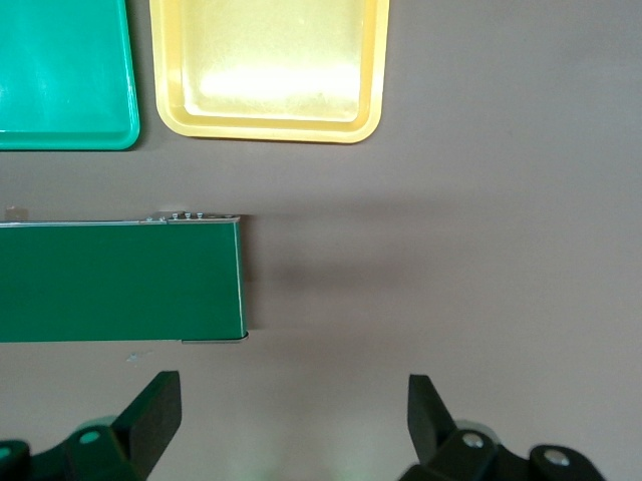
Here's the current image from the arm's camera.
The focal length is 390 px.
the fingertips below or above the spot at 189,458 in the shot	above
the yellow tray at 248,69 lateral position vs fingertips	8 cm to the left
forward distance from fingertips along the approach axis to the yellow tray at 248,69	33 cm
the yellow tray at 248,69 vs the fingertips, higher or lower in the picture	higher
